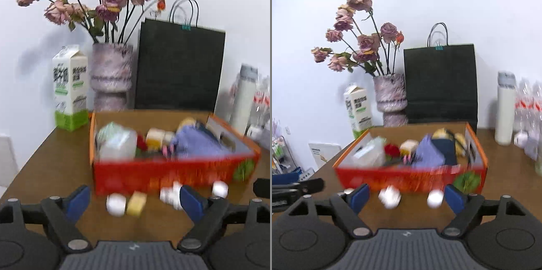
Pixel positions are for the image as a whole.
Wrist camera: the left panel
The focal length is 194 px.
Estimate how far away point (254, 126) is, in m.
0.60
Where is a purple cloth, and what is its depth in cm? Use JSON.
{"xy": [200, 143], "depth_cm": 37.7}
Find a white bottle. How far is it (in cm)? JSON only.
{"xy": [170, 196], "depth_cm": 29.5}
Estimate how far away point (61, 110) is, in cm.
50.2
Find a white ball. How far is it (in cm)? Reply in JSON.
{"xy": [115, 205], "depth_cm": 27.4}
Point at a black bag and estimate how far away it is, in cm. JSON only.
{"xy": [180, 67], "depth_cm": 53.1}
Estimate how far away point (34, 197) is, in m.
0.28
